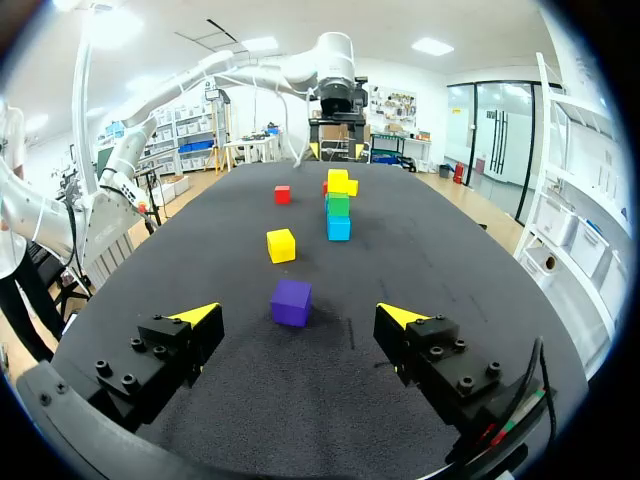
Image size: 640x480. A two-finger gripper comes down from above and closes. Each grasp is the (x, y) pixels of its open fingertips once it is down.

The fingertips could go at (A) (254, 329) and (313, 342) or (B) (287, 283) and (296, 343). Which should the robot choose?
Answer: B

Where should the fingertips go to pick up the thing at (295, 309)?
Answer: [[267, 304], [320, 314]]

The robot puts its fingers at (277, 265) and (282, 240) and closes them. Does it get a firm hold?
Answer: Yes

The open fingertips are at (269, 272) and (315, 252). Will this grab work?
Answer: No

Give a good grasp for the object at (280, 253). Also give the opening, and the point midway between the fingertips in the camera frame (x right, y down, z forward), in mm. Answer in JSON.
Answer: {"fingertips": [[261, 254], [300, 248]], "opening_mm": 51, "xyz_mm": [-32, 25, 273]}

